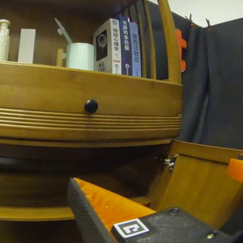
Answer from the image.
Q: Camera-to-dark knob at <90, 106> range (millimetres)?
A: approximately 244 mm
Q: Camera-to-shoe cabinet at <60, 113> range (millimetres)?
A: approximately 228 mm
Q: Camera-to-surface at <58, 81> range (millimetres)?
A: approximately 219 mm
